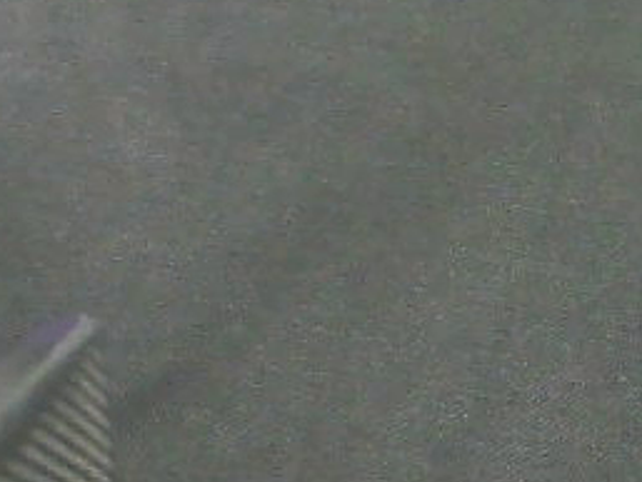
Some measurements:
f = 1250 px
Of the surface at 550,323 and the surface at 1,470, the one with the larger depth is the surface at 550,323.
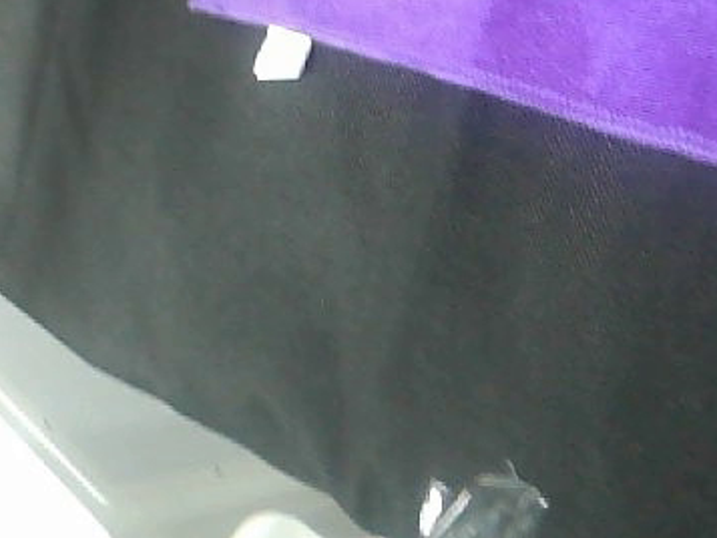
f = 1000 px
Of the surface at 701,410 and the surface at 278,195, the one with the larger depth is the surface at 278,195.
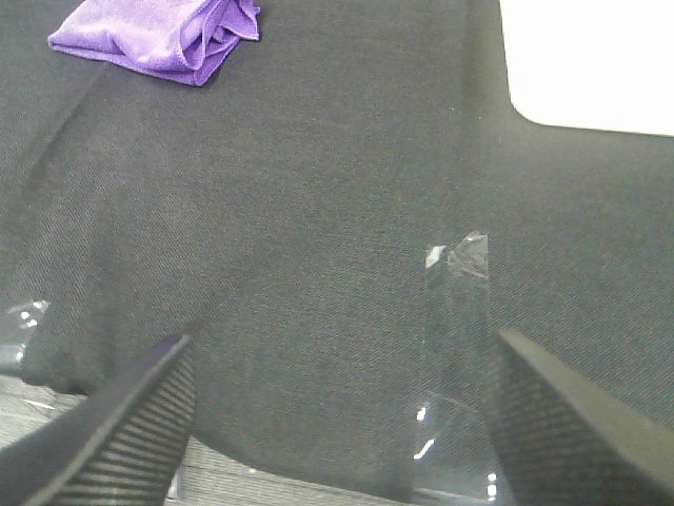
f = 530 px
Of the surface at 15,150 and the surface at 614,39, the one with the larger depth is the surface at 614,39.
